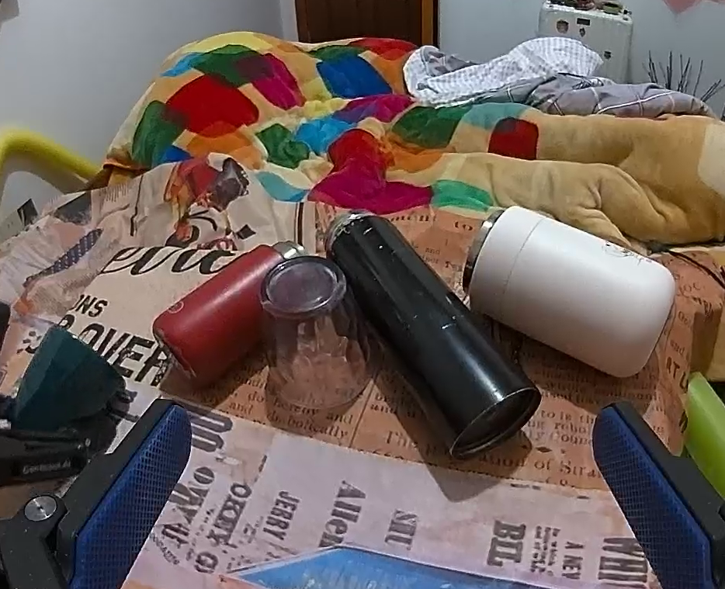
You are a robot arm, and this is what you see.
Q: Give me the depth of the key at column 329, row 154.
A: no key in view
Q: In this picture, how far from the camera is the newspaper-print cloth at column 372, row 505?
A: 26.6 cm
